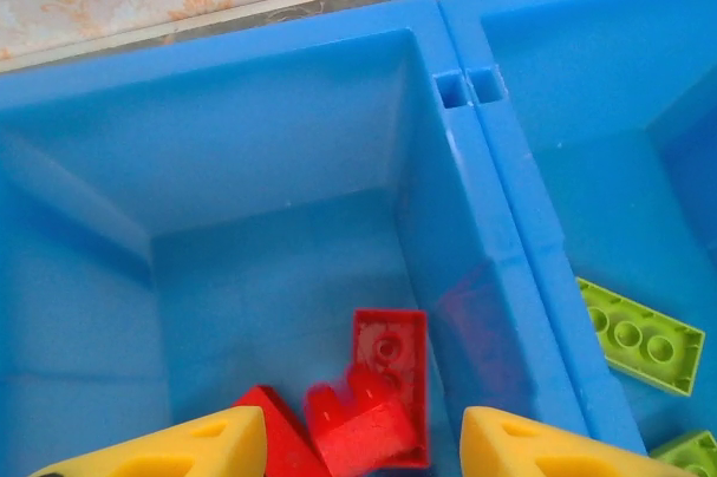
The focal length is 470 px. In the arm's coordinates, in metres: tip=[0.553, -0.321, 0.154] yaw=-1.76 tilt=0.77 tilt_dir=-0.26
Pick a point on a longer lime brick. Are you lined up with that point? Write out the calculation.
Longer lime brick: at (644, 342)
Going straight down, the gripper lands at: (351, 418)
Offset right in the image: about 0.140 m
Offset up in the image: about 0.031 m
Image right, in the arm's axes = (cos(yaw), sin(yaw)) = (cos(-1.76), sin(-1.76)) = (-0.188, -0.982)
Image up, in the arm's axes = (-sin(yaw), cos(yaw)) = (0.982, -0.188)
Move = offset right * image right + offset up * image up = 0.140 * (-0.188, -0.982) + 0.031 * (0.982, -0.188) = (0.004, -0.143) m
Goal = tip + move = (0.553, -0.321) + (0.004, -0.143) = (0.557, -0.464) m
Length of the move = sqrt(0.004^2 + (-0.143)^2) = 0.143 m
Lined up (within 0.02 m)? 0.143 >= 0.02, so no
